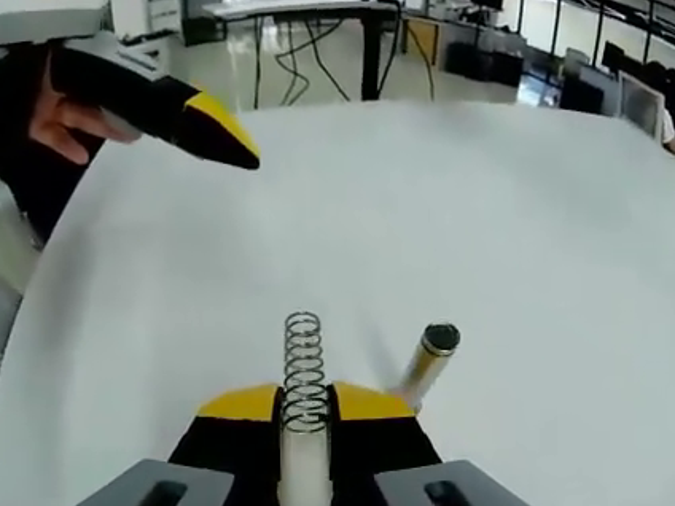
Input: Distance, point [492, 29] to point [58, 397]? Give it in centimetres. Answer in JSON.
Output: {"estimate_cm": 542.3}
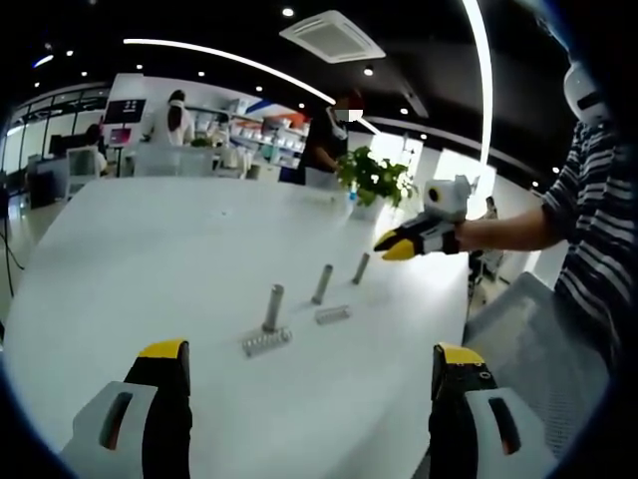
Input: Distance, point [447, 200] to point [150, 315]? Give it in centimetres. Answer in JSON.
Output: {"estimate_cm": 42.7}
